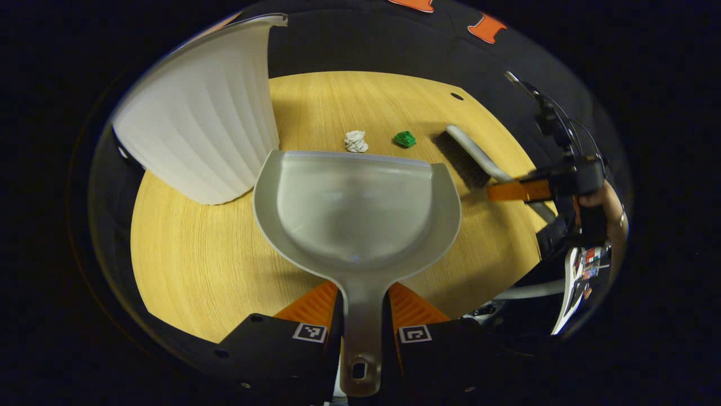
Is it pixel (474, 298) or pixel (401, 330) that's closer to the camera?
Looks like pixel (401, 330).
What's the range from the camera to the white crumpled paper at (355, 141)? Use cm. A rough figure will do.
30 cm.
Taking 10 cm as the threshold, is pixel (446, 204) beyond it from the camera? Reply YES or NO.
YES
Say how far the green crumpled paper at (404, 138) is from the grey dustpan at (357, 210). Use cm. A rough figure will do.
About 24 cm.
i need the depth for pixel (446, 290)
Use cm. A rough figure will do.
It's about 23 cm away.
